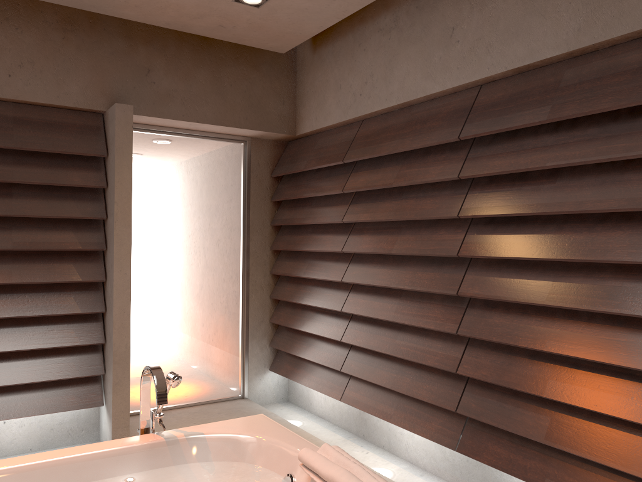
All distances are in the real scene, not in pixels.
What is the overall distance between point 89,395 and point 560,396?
8.64 ft

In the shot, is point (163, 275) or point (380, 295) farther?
point (163, 275)

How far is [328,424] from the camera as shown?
388 cm

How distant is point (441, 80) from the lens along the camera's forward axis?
2905 millimetres

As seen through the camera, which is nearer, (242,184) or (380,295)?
(380,295)

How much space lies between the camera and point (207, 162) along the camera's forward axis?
4106 millimetres

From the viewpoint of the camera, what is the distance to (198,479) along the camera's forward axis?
1.84 meters

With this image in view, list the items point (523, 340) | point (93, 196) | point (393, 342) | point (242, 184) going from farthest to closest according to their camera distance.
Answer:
1. point (242, 184)
2. point (93, 196)
3. point (393, 342)
4. point (523, 340)

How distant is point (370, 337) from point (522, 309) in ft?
3.52

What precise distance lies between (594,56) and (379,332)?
1811 millimetres

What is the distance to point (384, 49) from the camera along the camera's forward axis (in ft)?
10.8

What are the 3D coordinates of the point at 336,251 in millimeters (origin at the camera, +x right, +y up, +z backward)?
(103, -66, -3572)

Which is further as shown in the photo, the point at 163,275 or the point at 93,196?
the point at 163,275

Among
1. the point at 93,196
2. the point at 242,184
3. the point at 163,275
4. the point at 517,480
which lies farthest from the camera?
the point at 242,184

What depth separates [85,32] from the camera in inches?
133

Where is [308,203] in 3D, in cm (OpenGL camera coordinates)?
(-9, 27, -402)

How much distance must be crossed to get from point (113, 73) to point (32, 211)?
99 cm

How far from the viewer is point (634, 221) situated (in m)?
2.06

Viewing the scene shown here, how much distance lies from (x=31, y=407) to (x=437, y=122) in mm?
2772

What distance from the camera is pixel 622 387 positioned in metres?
2.07

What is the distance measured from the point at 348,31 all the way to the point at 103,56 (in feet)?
5.10

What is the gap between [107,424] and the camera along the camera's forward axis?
3.34 m

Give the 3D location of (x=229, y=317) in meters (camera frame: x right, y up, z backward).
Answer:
(-0.69, -0.58, -4.20)
